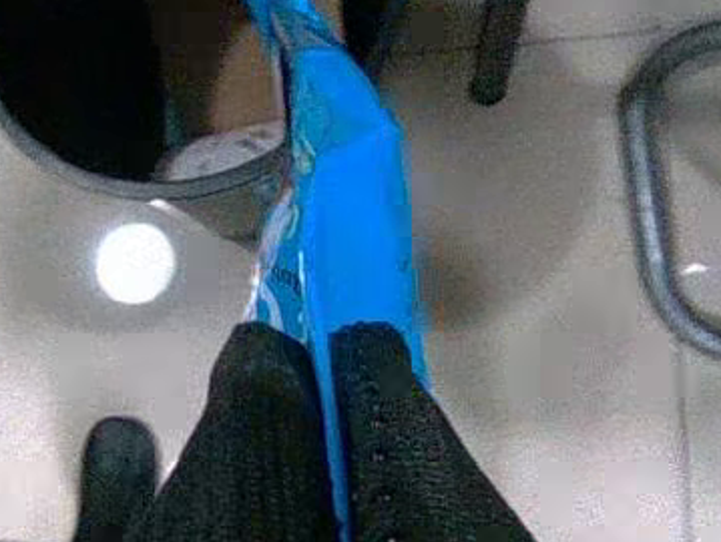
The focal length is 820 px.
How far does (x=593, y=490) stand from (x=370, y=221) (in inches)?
22.75

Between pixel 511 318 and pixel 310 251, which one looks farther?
pixel 511 318

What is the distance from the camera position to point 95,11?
55.5 cm

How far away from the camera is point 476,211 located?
66.2 centimetres

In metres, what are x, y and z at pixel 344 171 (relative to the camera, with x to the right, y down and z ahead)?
(-0.002, -0.014, 0.115)

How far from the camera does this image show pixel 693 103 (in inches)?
26.04

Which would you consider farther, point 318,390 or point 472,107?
point 472,107

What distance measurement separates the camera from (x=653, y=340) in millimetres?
643

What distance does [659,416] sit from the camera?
0.64 m

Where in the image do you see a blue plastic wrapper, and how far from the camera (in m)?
(336, 213), 0.111 m

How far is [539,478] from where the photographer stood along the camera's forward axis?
25.12 inches

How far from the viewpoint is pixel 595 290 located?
65.0 centimetres

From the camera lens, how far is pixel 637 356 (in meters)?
0.64

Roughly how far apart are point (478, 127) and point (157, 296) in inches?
11.75

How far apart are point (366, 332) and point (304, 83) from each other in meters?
0.06

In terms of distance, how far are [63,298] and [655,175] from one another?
48.7 centimetres

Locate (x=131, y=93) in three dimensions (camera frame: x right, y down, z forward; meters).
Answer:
(-0.177, -0.137, 0.610)

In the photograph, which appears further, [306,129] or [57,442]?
[57,442]
